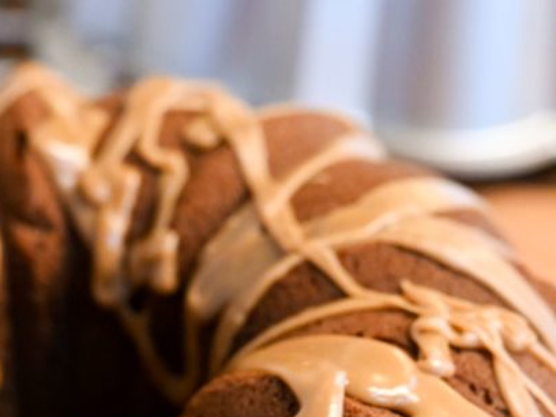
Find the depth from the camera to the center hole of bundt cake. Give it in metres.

around 0.528 m

